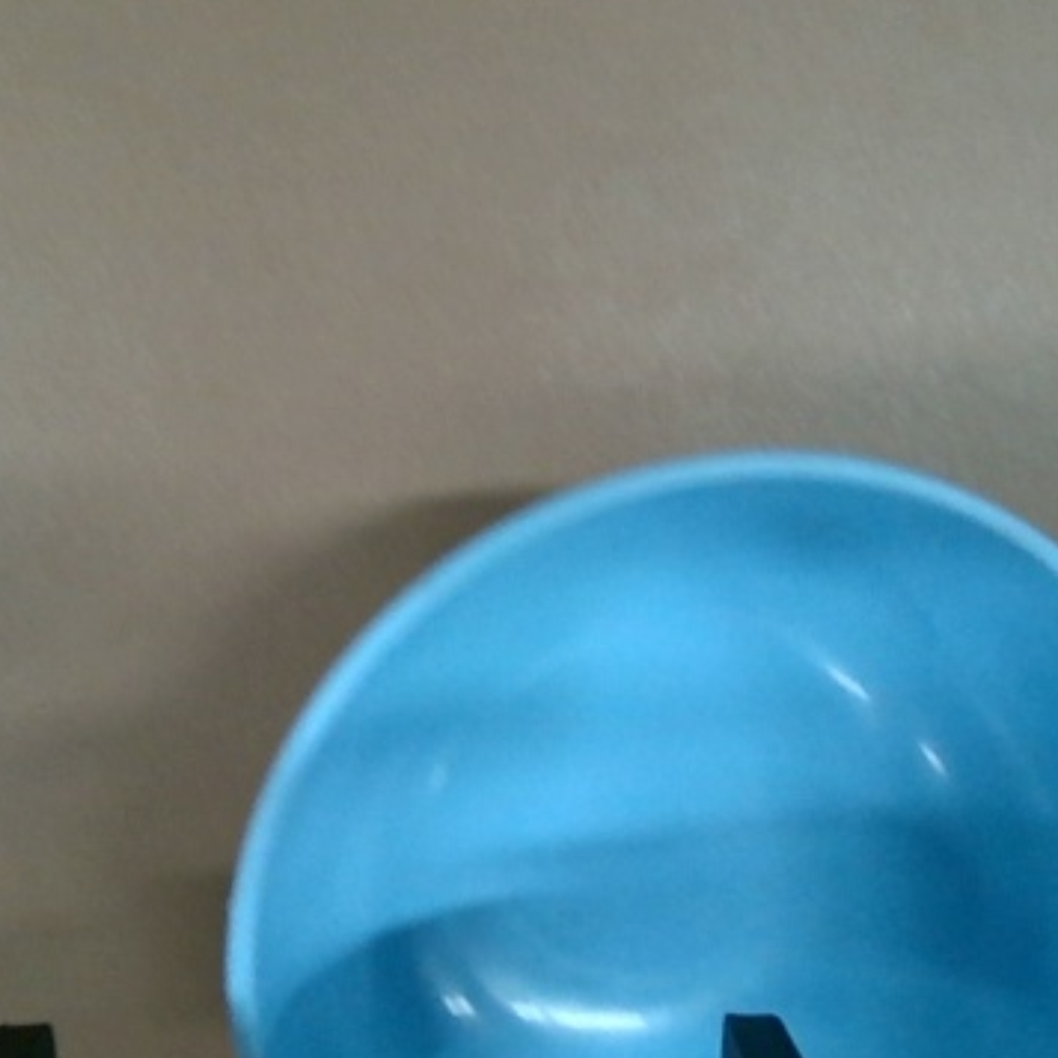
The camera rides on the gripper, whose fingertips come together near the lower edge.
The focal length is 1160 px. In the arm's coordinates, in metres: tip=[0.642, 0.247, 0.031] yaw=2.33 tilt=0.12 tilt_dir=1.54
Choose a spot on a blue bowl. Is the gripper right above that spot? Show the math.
Blue bowl: pixel (759, 732)
Where the gripper would land: (392, 1000)
Gap right in the image: about 0.061 m
Gap up in the image: about 0.036 m
Image right, in the arm's axes = (cos(yaw), sin(yaw)) = (cos(2.33), sin(2.33)) = (-0.688, 0.725)
Image up, in the arm's axes = (-sin(yaw), cos(yaw)) = (-0.725, -0.688)
Move = gap right * image right + gap up * image up = 0.061 * (-0.688, 0.725) + 0.036 * (-0.725, -0.688) = (-0.068, 0.019) m
Goal = tip + move = (0.642, 0.247) + (-0.068, 0.019) = (0.574, 0.266) m
Distance to move = sqrt((-0.068)^2 + 0.019^2) = 0.071 m
Lined up (within 0.02 m)? 0.071 >= 0.02, so no
